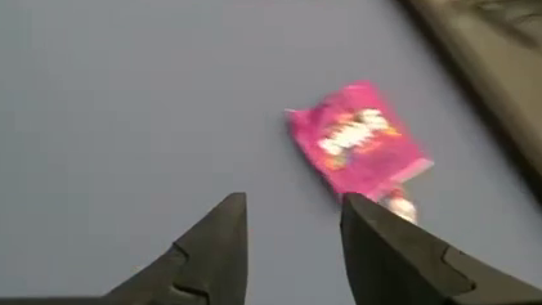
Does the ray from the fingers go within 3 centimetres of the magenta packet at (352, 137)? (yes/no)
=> No
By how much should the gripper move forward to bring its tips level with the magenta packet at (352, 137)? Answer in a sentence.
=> Looking down the gripper's axis, the fingertips are behind the magenta packet at (352, 137) by 15.1 centimetres.
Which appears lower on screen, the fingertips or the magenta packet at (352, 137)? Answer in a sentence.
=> In the camera image, the fingertips appear lower than the magenta packet at (352, 137).
